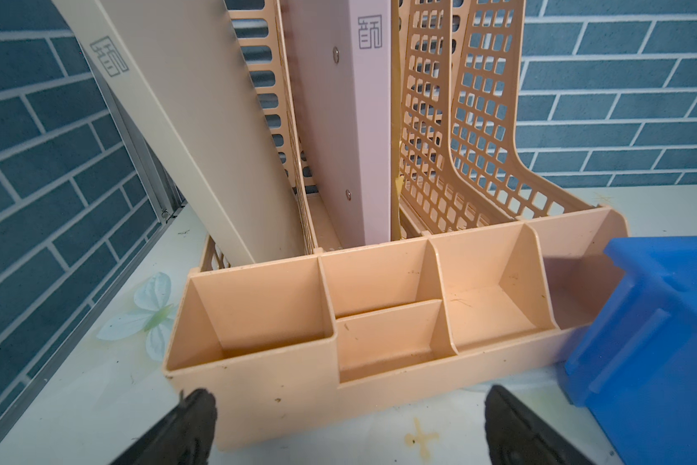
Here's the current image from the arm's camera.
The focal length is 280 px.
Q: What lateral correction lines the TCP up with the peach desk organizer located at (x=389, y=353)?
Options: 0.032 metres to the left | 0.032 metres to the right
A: 0.032 metres to the right
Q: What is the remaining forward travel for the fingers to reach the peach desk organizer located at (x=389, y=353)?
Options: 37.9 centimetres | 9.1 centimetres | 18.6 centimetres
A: 9.1 centimetres
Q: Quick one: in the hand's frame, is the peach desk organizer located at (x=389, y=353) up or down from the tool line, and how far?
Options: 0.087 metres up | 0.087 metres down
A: 0.087 metres down
